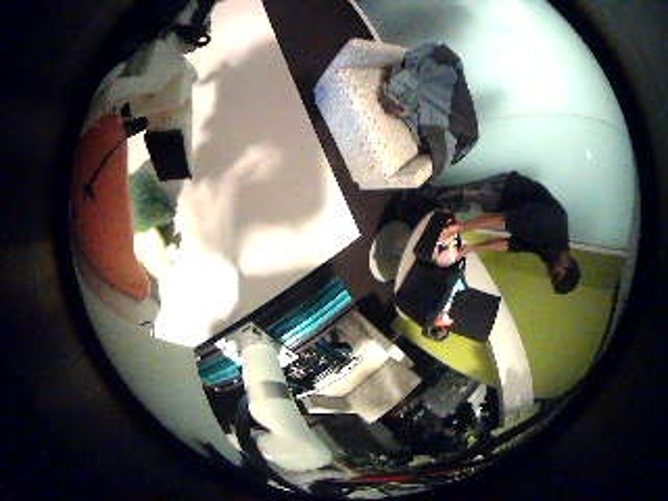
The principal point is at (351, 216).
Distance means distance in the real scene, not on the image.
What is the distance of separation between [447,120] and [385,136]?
47.4 cm

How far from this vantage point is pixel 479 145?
1277mm

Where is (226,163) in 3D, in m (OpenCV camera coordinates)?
(-0.208, -0.080, 0.203)

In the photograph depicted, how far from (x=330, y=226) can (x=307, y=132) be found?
0.635 feet

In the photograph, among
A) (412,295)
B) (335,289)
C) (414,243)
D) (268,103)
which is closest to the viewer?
(268,103)

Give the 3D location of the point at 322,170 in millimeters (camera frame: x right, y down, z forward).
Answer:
(-62, -84, 299)

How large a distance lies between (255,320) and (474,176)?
213.6 cm

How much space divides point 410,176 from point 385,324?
1819 mm

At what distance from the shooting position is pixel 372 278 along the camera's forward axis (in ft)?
4.751

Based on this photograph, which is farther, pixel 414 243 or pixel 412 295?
pixel 414 243

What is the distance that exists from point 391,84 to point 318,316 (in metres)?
1.050

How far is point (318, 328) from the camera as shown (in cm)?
36.6

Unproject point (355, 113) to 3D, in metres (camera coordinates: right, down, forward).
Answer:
(0.011, -0.517, 0.731)

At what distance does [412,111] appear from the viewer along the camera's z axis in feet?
2.784

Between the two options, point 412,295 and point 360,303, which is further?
point 360,303

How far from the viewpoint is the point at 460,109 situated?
76.6cm

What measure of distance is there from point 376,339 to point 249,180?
49.47 inches

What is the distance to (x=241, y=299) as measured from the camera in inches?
8.86

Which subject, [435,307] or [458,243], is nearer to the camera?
[435,307]

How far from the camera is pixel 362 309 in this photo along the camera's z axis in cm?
142.1

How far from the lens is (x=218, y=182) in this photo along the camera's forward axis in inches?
7.80

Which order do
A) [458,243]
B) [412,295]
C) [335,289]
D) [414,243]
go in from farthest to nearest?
[458,243] → [414,243] → [412,295] → [335,289]

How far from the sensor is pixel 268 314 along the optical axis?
29.2cm
